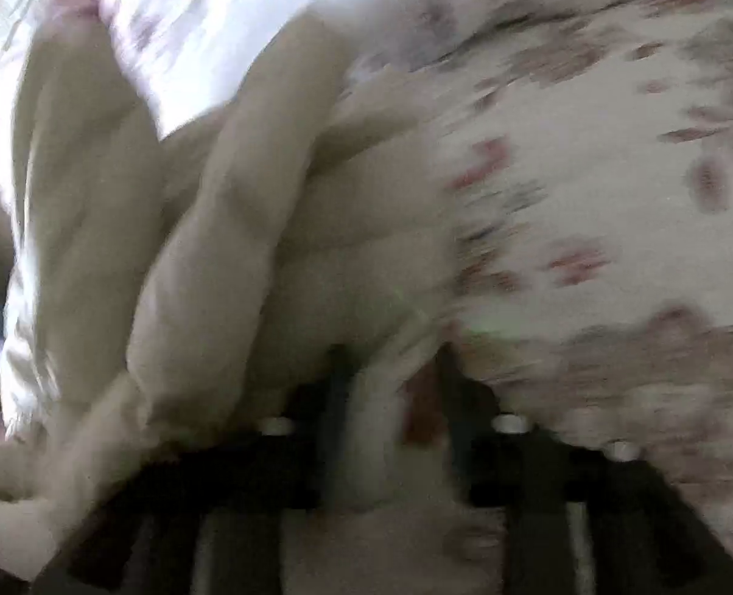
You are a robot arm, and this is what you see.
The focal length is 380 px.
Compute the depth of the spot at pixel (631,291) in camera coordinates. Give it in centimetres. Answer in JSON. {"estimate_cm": 13}
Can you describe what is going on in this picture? A dark two-fingered gripper is reaching toward a puffy, cream-coloured quilted item. The item lies on pale cloth with a reddish floral print. The picture is blurry, as if the camera was moving.
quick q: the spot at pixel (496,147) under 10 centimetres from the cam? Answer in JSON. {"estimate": false}
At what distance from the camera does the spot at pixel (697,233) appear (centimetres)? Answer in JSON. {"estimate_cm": 12}
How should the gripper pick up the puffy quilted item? Pinch a loose fold and lift slowly.
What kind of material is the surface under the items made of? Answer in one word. Fabric
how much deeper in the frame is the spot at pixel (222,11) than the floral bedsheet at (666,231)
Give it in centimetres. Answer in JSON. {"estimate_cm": 12}
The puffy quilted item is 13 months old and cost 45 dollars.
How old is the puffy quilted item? 13 months old
